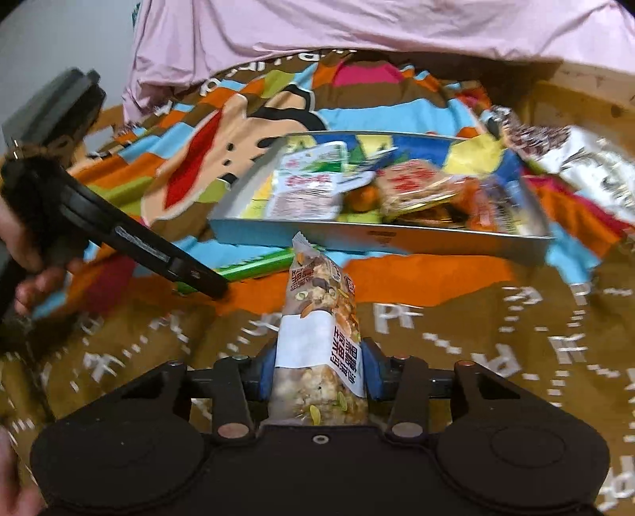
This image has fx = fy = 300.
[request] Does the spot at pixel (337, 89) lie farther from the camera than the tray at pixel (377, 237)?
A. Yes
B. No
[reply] A
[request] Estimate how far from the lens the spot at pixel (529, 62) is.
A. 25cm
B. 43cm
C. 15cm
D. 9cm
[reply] B
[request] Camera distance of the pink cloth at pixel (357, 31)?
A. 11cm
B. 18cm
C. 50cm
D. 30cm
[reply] C
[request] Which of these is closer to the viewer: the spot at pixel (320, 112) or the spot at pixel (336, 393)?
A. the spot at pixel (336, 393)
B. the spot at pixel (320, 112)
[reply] A
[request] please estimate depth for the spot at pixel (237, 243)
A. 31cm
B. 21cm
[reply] A
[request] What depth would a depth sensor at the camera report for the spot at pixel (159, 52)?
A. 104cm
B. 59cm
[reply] B
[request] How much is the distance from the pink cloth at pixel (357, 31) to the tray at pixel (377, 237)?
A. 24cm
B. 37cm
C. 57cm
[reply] C
